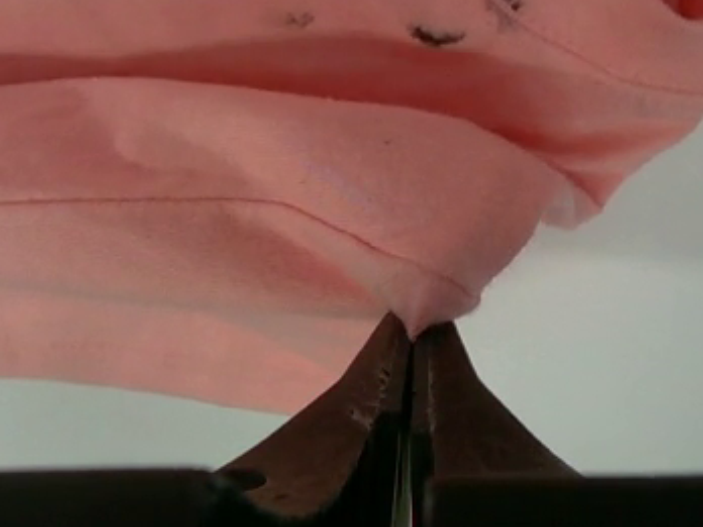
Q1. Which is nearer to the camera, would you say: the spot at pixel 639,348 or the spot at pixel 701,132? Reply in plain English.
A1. That's the spot at pixel 701,132.

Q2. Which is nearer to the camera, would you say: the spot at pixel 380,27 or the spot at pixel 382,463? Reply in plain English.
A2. That's the spot at pixel 382,463.

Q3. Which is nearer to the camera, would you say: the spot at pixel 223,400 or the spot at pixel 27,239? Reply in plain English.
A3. That's the spot at pixel 27,239.

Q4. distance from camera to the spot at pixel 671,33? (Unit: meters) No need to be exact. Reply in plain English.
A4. The spot at pixel 671,33 sits about 0.17 meters away.

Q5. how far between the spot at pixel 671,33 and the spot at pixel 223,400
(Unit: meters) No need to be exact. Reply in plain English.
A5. 0.19 meters or so.

